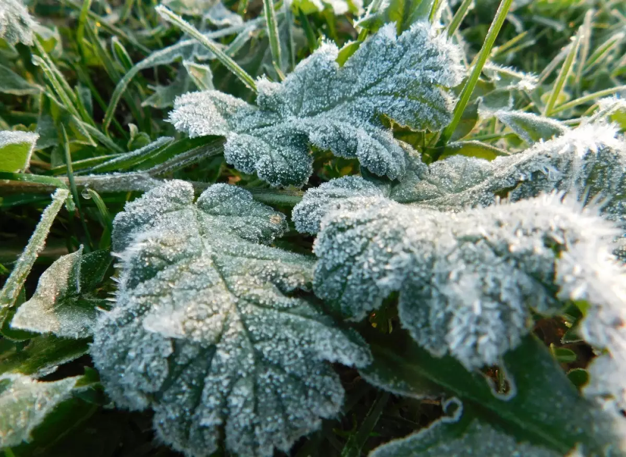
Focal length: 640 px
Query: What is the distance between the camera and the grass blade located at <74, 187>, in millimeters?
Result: ~113 mm
